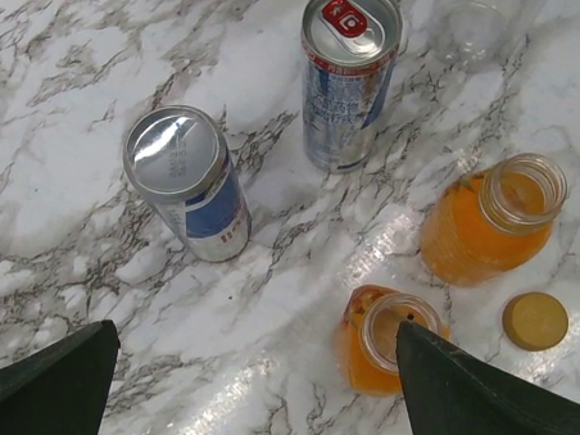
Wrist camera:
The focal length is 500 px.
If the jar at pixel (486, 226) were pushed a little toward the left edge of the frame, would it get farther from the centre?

no

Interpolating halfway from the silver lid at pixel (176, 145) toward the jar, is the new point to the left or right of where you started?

right

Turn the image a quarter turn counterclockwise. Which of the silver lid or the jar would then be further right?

the jar

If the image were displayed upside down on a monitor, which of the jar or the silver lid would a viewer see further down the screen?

the silver lid

